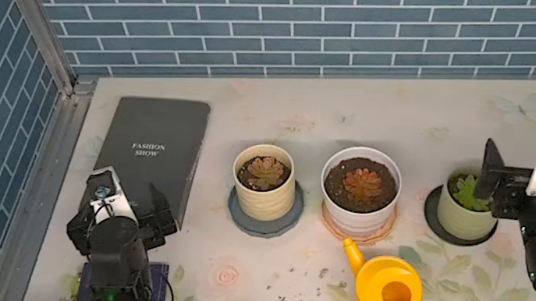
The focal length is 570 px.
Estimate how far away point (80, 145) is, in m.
1.123
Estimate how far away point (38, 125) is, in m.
1.164
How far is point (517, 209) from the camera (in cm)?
67.5
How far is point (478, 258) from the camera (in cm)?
97.6
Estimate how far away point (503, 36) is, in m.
1.189
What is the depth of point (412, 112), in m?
1.185
